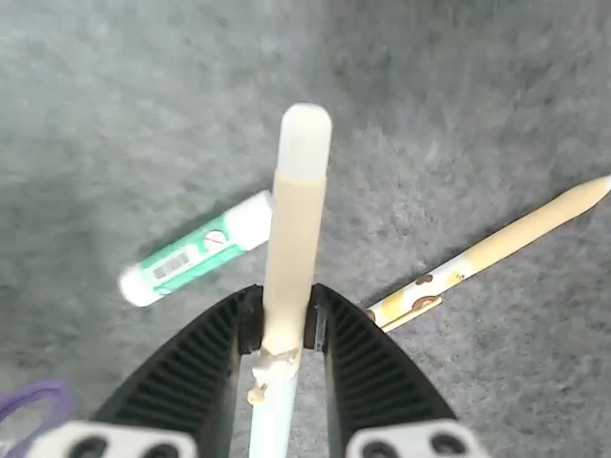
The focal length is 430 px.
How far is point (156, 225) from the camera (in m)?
0.222
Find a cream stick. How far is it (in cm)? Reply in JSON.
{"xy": [414, 300], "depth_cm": 21.2}
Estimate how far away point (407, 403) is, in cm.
8.6
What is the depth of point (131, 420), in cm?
7.9
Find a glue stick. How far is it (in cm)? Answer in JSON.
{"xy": [241, 229], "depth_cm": 19.9}
